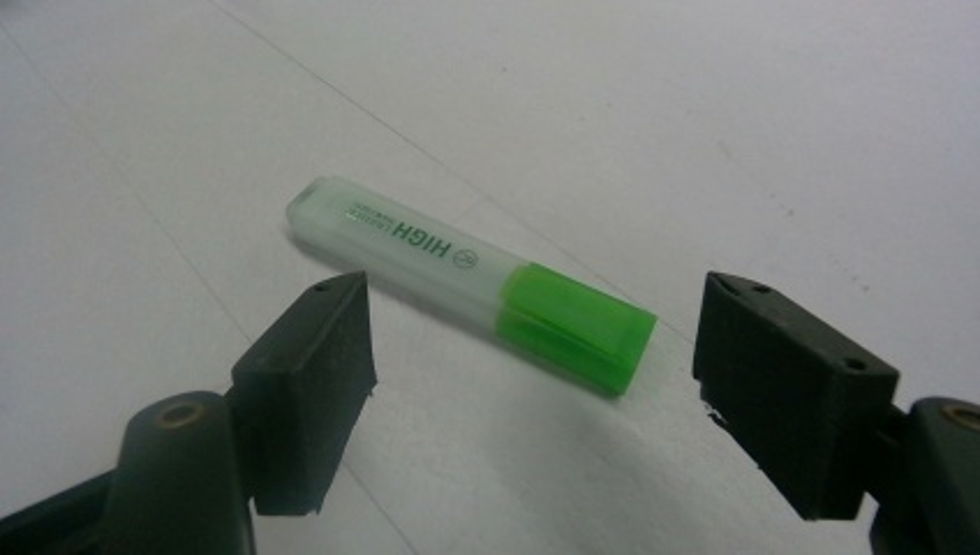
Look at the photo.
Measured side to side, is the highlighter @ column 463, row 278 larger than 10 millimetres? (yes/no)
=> yes
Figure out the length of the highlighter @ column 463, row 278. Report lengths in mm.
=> 118 millimetres or so.
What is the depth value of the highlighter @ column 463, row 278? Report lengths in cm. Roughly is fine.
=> Maybe 15 centimetres.
